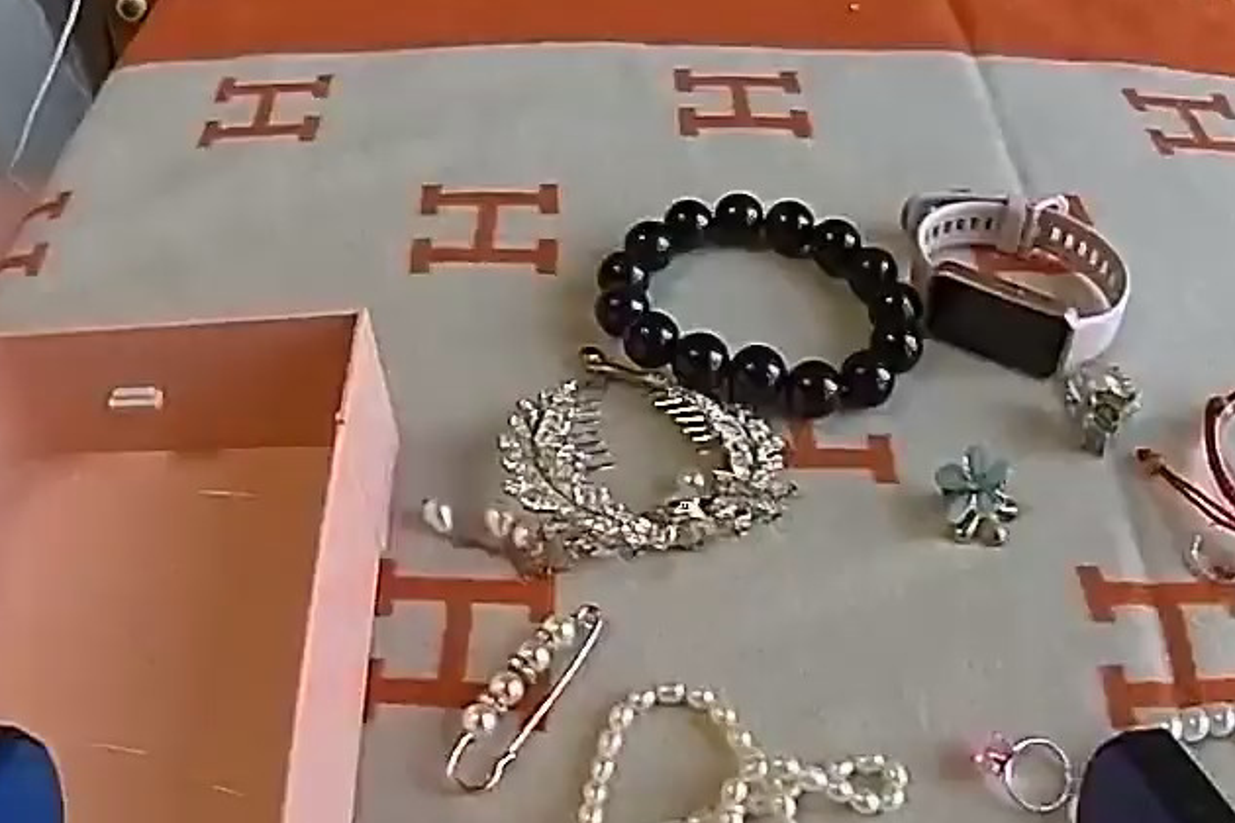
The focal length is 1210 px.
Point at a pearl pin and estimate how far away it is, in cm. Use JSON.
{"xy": [526, 696], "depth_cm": 26.6}
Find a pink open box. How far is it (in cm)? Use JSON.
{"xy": [110, 637], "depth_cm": 27.9}
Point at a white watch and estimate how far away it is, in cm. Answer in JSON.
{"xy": [1014, 287], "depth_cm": 31.3}
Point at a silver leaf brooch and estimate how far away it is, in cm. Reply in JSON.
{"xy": [642, 473], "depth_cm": 30.6}
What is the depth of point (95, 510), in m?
0.31
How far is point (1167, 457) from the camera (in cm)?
29.7
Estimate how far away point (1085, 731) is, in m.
0.25
